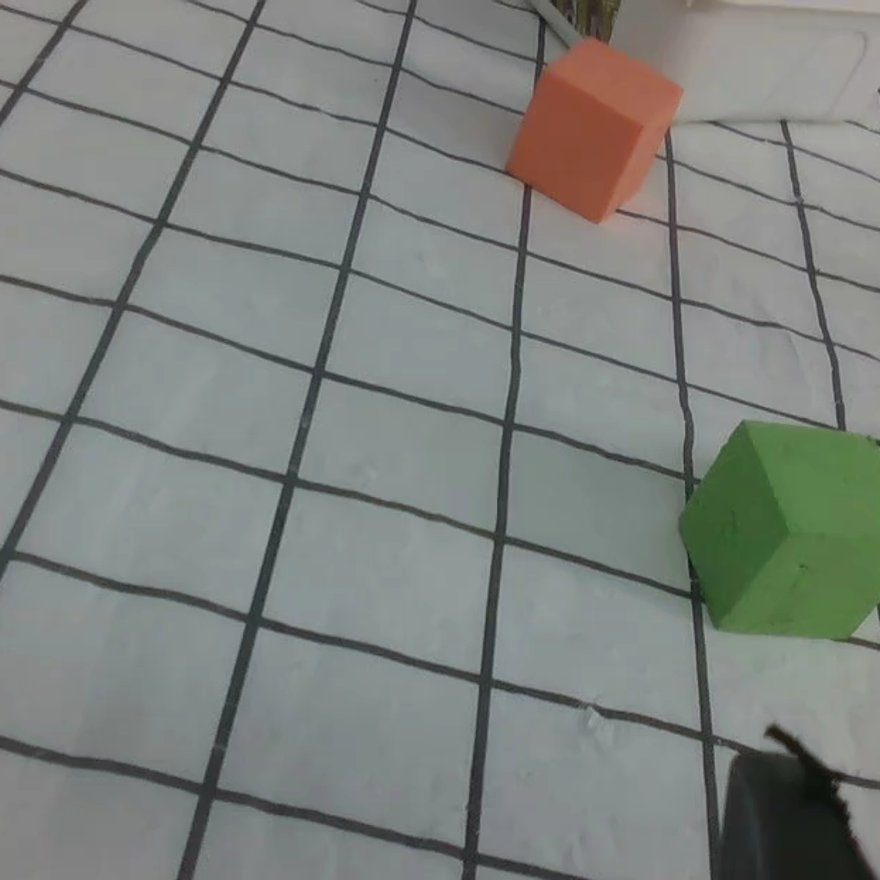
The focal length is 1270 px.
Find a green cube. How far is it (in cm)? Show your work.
Location: (803, 538)
Opposite edges: (793, 635), (811, 428)
Size in the image = √((811 - 793)² + (635 - 428)²) = 208 px
Actual size ≈ 4.7 cm
Depth = focal length × actual size / size in the image = 1270 × 4.7 / 208 = 28.7 cm
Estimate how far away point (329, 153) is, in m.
0.38
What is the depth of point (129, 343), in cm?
29.6
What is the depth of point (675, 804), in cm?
25.2
